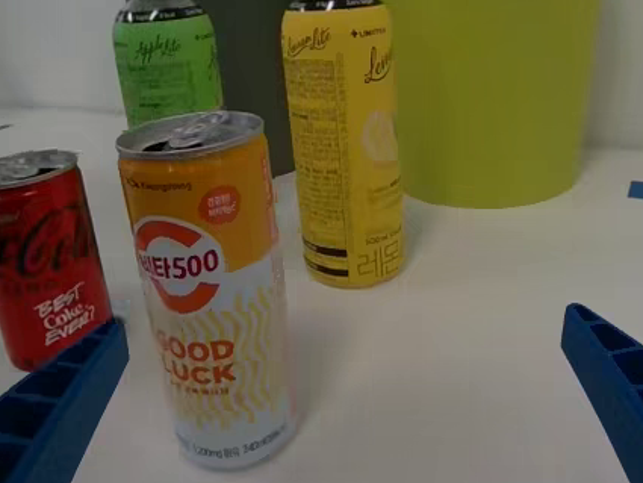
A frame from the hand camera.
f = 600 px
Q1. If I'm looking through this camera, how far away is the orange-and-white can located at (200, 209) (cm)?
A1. That's 19.5 centimetres.

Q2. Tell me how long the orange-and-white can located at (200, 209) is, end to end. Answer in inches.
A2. My estimate is 5.5 inches.

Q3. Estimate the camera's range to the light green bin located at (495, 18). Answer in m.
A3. Around 0.403 metres.

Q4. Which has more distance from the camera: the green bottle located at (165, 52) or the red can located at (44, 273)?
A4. The farther one is the green bottle.

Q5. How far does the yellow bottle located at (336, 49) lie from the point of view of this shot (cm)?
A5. Close to 31.0 centimetres.

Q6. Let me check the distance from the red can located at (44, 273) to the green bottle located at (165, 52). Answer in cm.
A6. About 14.7 centimetres.

